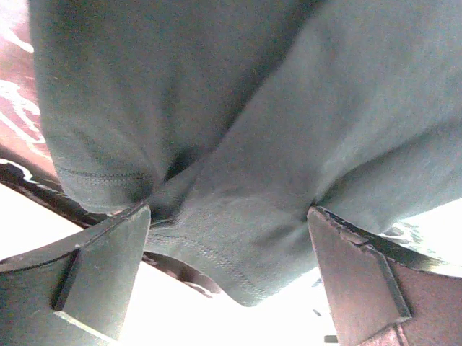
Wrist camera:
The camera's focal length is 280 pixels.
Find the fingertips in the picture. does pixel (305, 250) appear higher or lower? Lower
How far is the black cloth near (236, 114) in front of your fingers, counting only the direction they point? Approximately 1.7 cm
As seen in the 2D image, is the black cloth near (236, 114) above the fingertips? Yes
